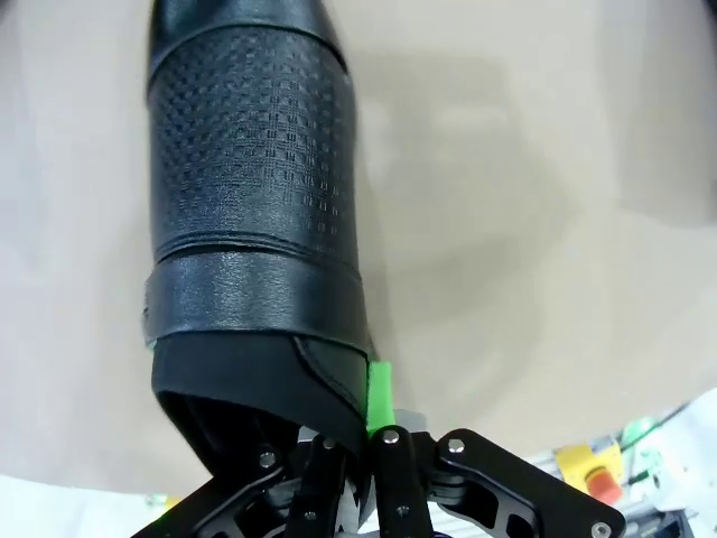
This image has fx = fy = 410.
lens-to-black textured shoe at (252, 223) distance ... 10.2 cm
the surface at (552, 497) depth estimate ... 7.6 cm
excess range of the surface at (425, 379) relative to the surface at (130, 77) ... 6.7 cm
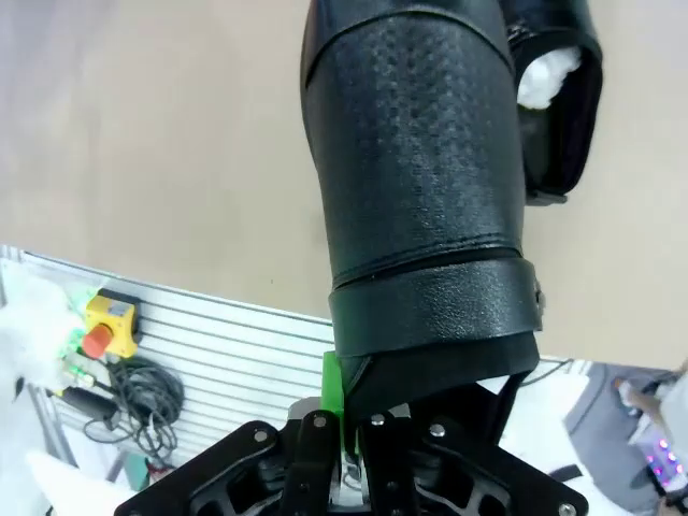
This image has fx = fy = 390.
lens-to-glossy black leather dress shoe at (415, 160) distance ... 9.1 cm
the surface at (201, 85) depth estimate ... 29.1 cm
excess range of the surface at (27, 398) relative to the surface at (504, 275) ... 53.0 cm
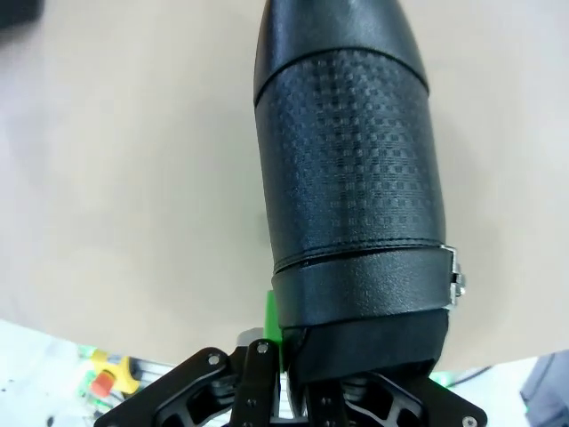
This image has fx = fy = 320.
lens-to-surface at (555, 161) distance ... 21.1 cm
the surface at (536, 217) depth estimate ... 23.0 cm
